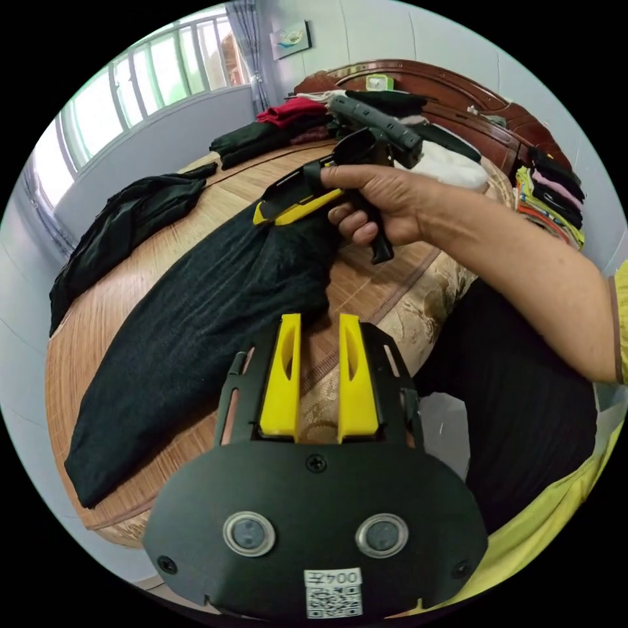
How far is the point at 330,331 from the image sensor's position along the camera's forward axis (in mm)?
265

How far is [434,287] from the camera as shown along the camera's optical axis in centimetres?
29.5

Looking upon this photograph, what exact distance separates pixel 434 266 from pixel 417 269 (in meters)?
0.043

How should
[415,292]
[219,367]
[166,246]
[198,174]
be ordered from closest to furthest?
[219,367]
[415,292]
[166,246]
[198,174]

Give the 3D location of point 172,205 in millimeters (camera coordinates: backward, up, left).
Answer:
(-480, 430, 536)

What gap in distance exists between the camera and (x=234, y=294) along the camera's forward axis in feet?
0.859

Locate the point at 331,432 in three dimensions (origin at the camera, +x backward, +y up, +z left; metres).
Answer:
(-0.213, -0.146, -0.021)

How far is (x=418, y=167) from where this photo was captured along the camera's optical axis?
1.327 feet

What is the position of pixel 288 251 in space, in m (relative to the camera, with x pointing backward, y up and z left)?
(-0.257, 0.100, 0.040)

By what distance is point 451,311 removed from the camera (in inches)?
12.07

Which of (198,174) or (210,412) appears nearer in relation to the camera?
(210,412)

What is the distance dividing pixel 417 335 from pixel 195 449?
1.273ft

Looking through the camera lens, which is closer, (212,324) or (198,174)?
(212,324)

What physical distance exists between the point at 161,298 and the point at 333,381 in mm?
346

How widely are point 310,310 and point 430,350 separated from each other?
22.3cm

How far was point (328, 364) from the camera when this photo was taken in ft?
0.798

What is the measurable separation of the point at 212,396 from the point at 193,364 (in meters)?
0.052

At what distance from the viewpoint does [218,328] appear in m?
0.233

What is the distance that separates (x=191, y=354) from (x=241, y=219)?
31.0cm

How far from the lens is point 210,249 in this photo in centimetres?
32.2

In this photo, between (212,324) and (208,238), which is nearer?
(212,324)

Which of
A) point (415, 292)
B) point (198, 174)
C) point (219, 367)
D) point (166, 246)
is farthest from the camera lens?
point (198, 174)

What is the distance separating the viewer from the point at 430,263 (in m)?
0.310
